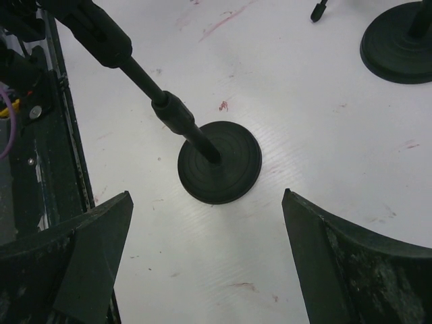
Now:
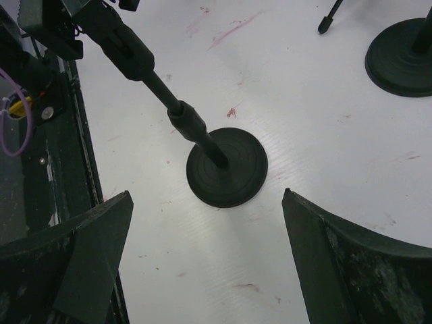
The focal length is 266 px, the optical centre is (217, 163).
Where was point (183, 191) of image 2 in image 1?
[175, 188]
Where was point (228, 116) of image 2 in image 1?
[220, 109]
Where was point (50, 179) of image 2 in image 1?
[39, 180]
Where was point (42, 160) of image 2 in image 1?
[30, 160]
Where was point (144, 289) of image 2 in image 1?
[136, 291]
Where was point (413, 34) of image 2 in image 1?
[409, 19]
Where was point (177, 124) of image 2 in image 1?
[162, 116]
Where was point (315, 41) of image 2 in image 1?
[308, 30]
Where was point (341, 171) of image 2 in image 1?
[338, 163]
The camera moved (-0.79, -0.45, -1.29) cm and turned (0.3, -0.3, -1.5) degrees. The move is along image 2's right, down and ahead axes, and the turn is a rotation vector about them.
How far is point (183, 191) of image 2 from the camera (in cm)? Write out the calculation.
Same point in image 1: (175, 188)
Lens distortion: small
Corrected for the turn = (175, 188) rotated by (-0.3, 0.3, 1.5) degrees = (176, 188)
Parallax in x = 176 - 183 = -7 px, too small to triangulate
Depth ≈ 36.6 cm
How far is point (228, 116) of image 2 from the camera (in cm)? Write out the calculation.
Same point in image 1: (220, 109)
Lens distortion: small
Corrected for the turn = (220, 109) rotated by (-0.3, 0.3, 1.5) degrees = (223, 111)
Parallax in x = 223 - 228 = -5 px, too small to triangulate
Depth ≈ 38.6 cm
